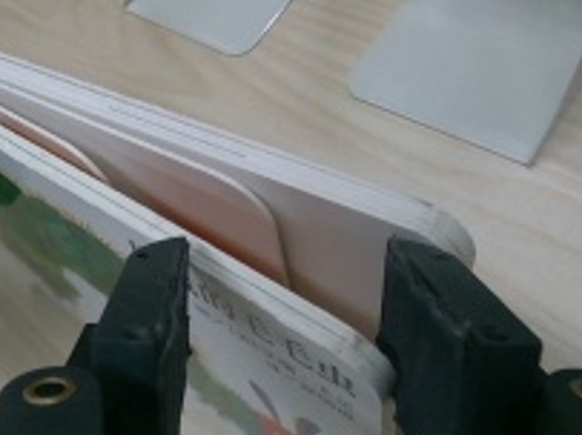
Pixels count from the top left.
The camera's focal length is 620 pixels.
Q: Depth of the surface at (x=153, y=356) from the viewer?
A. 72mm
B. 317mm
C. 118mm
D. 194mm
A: A. 72mm
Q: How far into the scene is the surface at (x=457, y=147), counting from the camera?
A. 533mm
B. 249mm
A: B. 249mm
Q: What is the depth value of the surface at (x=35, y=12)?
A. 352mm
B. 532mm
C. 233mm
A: A. 352mm
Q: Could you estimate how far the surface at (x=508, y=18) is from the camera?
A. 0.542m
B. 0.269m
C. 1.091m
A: B. 0.269m
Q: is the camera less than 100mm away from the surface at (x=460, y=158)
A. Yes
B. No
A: B. No
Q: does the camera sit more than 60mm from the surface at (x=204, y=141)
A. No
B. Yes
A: B. Yes
